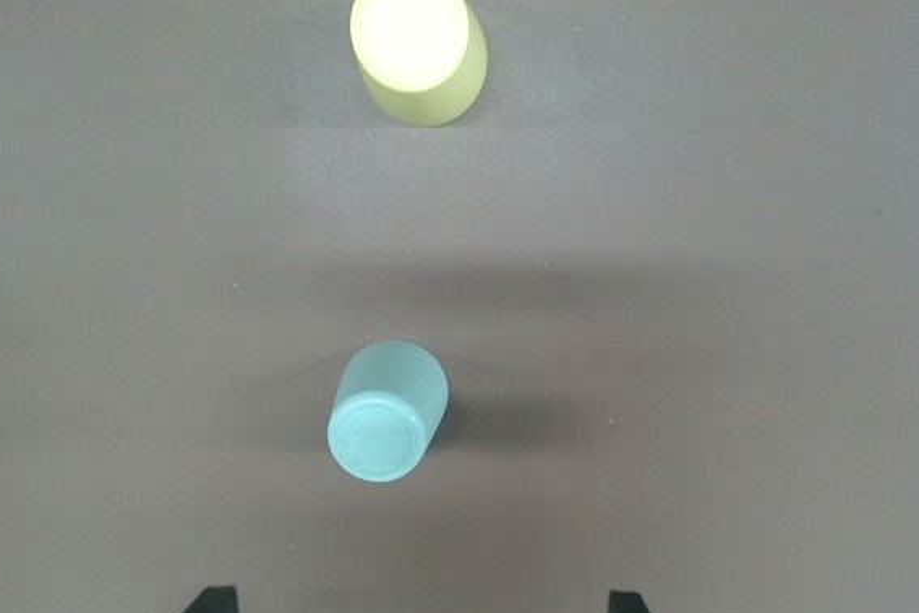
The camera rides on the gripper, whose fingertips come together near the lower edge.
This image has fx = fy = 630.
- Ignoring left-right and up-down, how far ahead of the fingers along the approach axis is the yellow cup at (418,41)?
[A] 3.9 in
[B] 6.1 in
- [B]
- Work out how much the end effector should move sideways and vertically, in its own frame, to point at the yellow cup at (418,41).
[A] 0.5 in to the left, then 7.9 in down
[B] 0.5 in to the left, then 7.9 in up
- [B]
